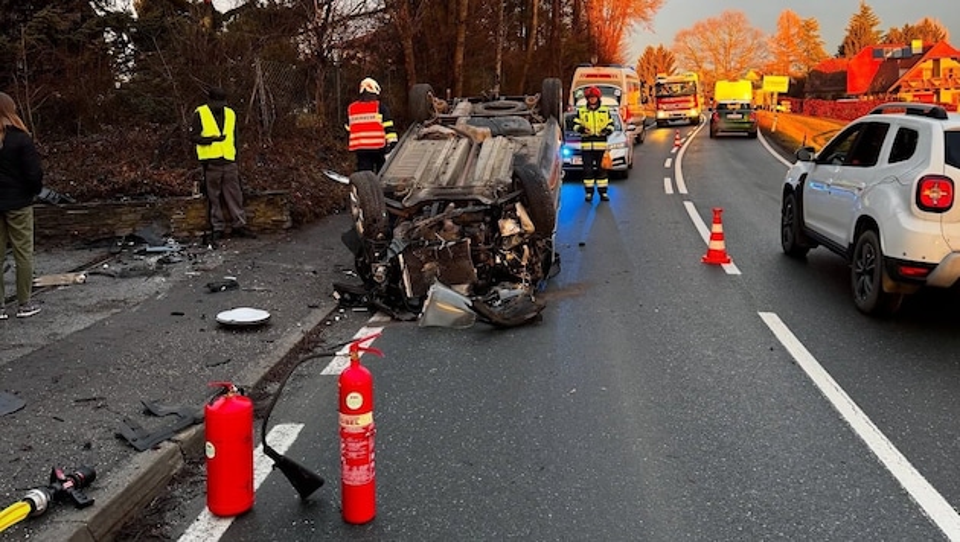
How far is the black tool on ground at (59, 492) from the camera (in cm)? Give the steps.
Edges: (25, 494), (93, 482)
Physical size ~ 31.0 cm
Size in pixels = sqrt((93 - 25)**2 + (494 - 482)**2) = 69 px
Focal length ~ 810 px
Distance = focal length * physical size / size in pixels = 810 * 31.0 / 69 = 363.9 cm
